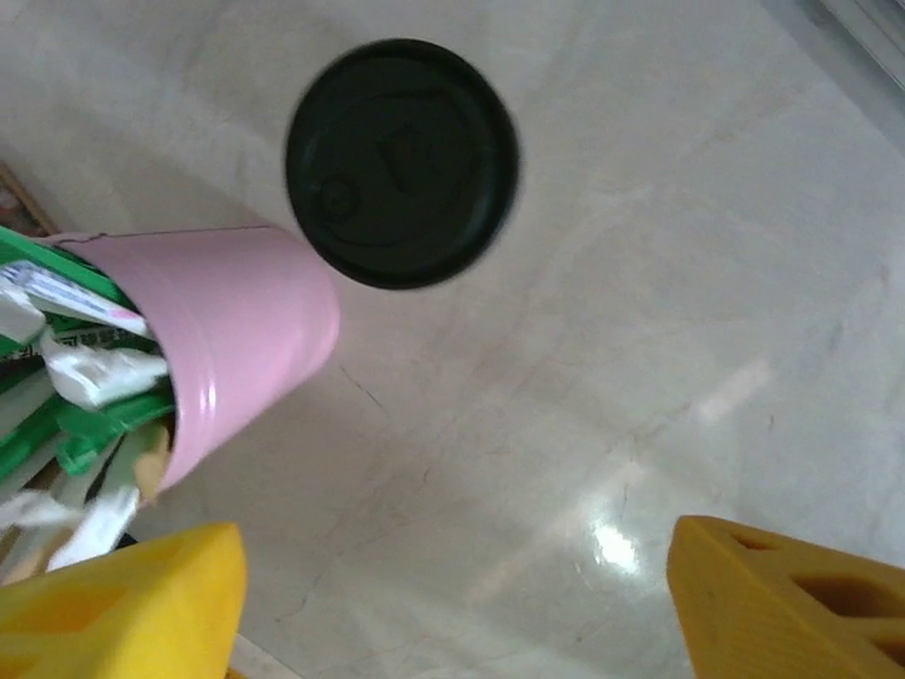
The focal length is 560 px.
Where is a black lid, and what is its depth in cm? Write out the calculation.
Location: (403, 144)
Edge pixels: (316, 81), (484, 249)
Size in the image = sqrt((484 - 316)^2 + (249 - 81)^2) = 238 px
Actual size ≈ 8.3 cm
Distance = focal length * actual size / size in the image = 560 * 8.3 / 238 = 19.5 cm
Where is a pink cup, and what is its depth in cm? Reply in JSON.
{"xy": [236, 303], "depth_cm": 23.2}
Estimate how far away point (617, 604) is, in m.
0.356
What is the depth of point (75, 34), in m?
0.321
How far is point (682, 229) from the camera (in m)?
0.296
